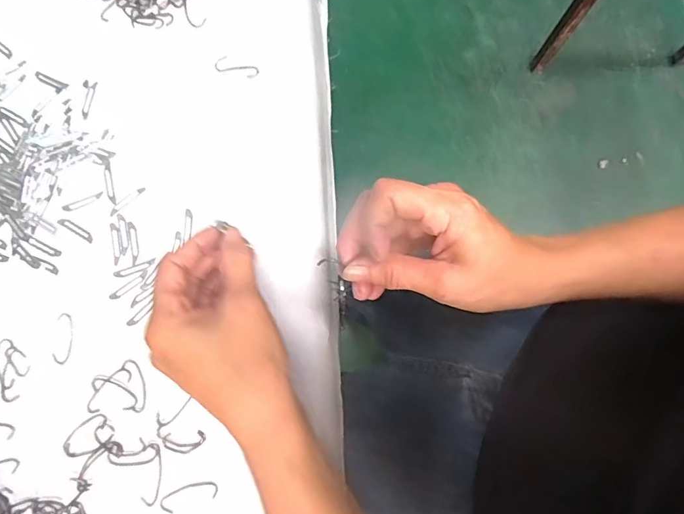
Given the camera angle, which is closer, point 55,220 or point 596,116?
point 55,220

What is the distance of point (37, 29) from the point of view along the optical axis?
397 millimetres

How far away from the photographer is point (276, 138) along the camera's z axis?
39.3 centimetres

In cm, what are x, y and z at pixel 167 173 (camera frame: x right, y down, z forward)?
(-13.7, -6.6, 37.3)

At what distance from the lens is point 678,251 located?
27.1 cm

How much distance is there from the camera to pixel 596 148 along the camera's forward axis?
1197mm

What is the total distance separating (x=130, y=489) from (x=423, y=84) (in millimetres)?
1115

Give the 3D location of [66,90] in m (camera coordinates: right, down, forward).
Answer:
(-0.225, -0.136, 0.385)

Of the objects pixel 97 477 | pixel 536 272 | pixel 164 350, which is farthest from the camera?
pixel 97 477

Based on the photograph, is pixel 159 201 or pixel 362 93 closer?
pixel 159 201

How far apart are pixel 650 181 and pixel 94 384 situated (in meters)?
1.267

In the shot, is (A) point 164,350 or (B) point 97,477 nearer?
(A) point 164,350

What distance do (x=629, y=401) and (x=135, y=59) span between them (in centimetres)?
44.7

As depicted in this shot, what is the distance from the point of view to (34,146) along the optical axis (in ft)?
1.237

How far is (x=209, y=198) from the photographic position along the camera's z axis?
37.1cm

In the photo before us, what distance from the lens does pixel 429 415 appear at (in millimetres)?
386

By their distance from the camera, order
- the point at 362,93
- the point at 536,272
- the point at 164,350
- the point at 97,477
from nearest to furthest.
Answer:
1. the point at 164,350
2. the point at 536,272
3. the point at 97,477
4. the point at 362,93

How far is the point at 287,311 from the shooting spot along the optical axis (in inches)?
13.57

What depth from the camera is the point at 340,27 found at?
121.1 cm

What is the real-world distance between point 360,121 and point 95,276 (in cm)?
88.8

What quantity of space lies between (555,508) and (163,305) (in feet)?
0.868

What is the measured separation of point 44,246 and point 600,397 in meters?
0.414

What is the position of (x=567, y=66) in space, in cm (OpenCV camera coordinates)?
(59.7, -50.5, 125.0)
